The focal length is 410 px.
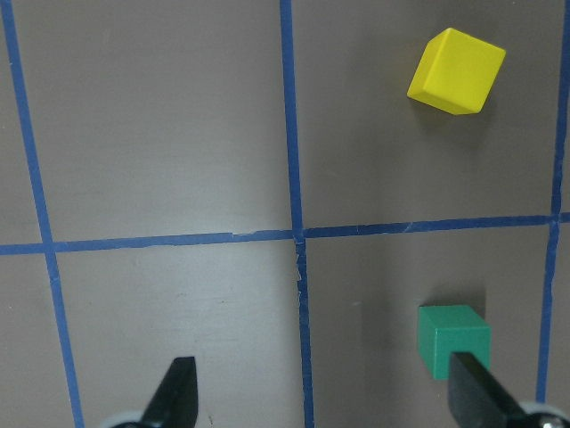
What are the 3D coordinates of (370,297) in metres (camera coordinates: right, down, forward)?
(0.080, 0.079, 0.401)

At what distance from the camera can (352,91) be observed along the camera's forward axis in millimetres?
363

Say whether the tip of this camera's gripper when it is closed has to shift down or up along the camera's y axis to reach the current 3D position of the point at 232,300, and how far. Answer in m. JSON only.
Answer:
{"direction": "down", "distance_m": 0.024}

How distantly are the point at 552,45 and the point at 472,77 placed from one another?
0.354 feet

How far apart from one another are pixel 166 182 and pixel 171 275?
89mm

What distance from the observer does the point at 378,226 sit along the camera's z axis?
387mm

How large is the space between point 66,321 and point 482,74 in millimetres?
431

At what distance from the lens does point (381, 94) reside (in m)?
0.364

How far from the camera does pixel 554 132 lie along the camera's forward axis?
371 millimetres

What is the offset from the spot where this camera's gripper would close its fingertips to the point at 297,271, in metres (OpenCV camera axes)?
(-0.003, -0.004, 0.235)

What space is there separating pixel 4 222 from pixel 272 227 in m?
0.251

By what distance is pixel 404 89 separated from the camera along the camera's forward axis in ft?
1.191

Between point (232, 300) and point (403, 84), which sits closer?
point (403, 84)

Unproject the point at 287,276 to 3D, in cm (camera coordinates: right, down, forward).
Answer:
(0.0, 5.9, 39.6)

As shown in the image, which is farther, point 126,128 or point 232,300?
point 232,300

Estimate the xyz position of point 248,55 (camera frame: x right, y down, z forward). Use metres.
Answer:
(-0.034, -0.138, 0.357)

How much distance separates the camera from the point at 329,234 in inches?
15.29

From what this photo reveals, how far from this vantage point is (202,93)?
0.363 metres

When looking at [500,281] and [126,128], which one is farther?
[500,281]

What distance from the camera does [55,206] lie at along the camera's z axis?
1.255 ft

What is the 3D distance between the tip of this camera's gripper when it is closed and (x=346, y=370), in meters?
0.278

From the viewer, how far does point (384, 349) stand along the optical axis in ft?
1.350

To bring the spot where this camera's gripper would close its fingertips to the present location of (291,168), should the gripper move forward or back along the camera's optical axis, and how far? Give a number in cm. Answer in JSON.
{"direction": "forward", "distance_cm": 21.6}

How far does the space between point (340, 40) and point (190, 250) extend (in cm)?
23.2

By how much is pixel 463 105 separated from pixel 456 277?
0.546ft
